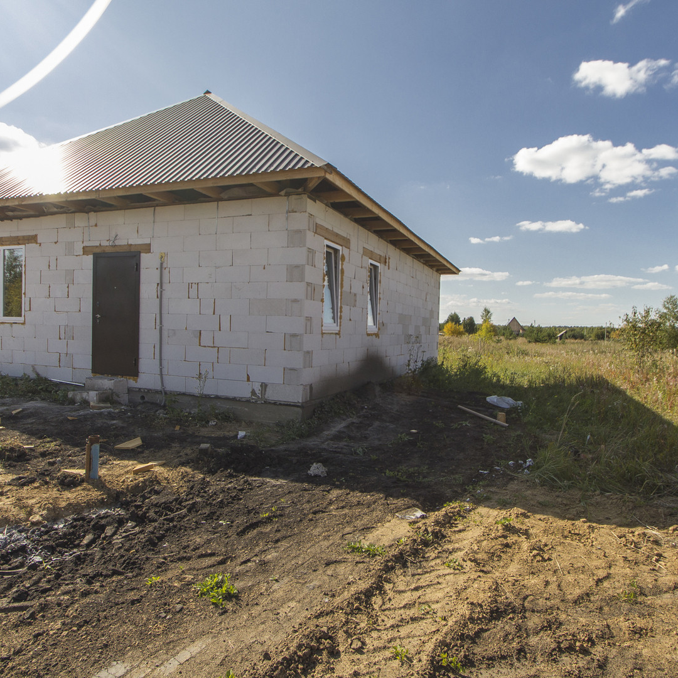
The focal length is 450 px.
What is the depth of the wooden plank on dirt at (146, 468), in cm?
471.9
